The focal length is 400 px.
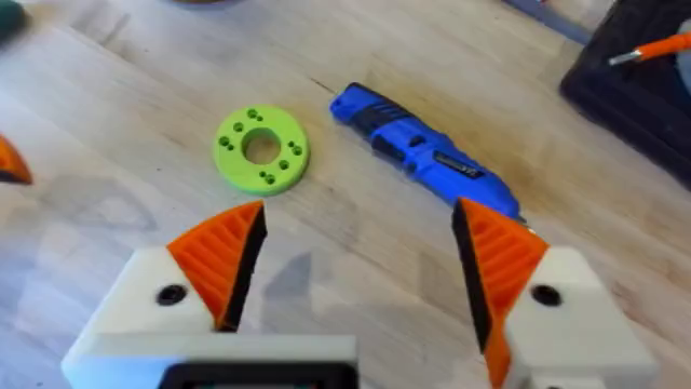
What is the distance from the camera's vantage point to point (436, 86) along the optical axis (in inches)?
17.24

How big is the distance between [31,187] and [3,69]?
130 millimetres

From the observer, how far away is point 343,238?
0.38m

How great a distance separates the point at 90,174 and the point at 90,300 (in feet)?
0.38

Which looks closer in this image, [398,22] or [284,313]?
[284,313]

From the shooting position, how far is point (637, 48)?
365mm

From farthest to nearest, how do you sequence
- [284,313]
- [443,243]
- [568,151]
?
[568,151] > [443,243] > [284,313]

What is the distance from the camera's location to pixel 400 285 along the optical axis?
376 mm

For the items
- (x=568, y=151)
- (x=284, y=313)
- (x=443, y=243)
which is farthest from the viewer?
(x=568, y=151)

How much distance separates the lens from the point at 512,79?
1.479ft

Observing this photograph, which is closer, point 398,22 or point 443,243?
point 443,243

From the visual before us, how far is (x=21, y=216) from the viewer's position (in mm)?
358

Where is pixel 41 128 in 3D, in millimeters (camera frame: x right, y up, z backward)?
(-298, 58, -380)

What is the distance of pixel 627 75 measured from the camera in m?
0.39

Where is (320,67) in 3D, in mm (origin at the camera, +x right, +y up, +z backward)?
(-33, 131, -429)

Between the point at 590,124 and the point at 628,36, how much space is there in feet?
0.31

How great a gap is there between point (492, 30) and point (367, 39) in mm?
152

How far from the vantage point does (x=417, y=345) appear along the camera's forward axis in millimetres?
363

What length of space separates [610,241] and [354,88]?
0.31m

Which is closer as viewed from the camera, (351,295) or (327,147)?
(351,295)

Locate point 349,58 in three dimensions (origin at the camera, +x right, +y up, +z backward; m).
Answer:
(-0.001, 0.143, -0.436)

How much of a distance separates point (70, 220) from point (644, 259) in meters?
0.56

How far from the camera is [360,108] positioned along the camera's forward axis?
1.259 feet
